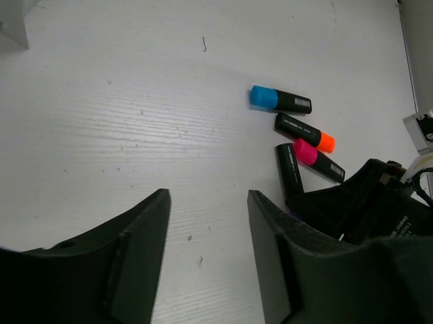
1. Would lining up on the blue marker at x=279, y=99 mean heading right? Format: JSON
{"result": true}
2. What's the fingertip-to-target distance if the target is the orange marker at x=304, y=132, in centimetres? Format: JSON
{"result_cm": 25.3}
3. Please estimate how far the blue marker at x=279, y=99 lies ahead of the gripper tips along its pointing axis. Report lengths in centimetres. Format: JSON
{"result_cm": 20.1}
